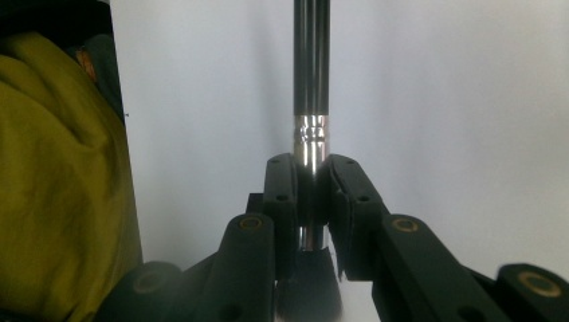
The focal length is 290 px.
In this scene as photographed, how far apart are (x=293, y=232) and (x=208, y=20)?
17.2cm

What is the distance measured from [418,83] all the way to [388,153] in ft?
0.152

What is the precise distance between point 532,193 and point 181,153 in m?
0.206

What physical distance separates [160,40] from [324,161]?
166 mm

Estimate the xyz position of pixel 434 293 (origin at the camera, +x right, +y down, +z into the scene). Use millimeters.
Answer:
(25, 22, 48)

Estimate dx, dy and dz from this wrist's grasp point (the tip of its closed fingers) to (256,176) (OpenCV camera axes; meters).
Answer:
(-0.025, 0.004, 0.065)

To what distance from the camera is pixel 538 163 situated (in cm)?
16.4

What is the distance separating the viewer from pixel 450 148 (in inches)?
6.66

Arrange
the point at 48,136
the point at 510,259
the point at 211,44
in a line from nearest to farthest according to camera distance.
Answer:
1. the point at 510,259
2. the point at 211,44
3. the point at 48,136

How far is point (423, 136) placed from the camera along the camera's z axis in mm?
171

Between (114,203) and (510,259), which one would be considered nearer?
(510,259)

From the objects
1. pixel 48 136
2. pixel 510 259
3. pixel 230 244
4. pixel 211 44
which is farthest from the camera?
pixel 48 136

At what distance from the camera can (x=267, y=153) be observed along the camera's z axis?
0.179 meters

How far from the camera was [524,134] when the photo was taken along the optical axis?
16.6cm

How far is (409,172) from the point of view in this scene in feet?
0.557

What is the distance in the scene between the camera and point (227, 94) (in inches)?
7.31

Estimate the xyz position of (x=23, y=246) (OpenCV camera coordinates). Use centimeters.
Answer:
(-19.8, 6.6, 22.0)

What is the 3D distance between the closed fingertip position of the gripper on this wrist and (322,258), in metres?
0.033

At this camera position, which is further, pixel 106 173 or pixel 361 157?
pixel 106 173

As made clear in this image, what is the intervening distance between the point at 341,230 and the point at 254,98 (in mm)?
125

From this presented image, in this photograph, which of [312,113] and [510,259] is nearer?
[312,113]

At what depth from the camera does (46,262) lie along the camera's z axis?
22.9 centimetres

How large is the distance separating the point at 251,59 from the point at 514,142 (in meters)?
0.164

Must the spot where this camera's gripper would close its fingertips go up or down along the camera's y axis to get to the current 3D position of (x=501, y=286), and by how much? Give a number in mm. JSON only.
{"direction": "down", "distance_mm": 17}

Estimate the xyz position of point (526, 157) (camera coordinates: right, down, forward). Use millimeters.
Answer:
(138, -1, 165)

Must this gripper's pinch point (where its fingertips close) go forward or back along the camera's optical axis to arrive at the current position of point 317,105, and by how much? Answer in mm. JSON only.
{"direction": "back", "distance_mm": 33}

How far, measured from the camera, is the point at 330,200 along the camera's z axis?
0.088m
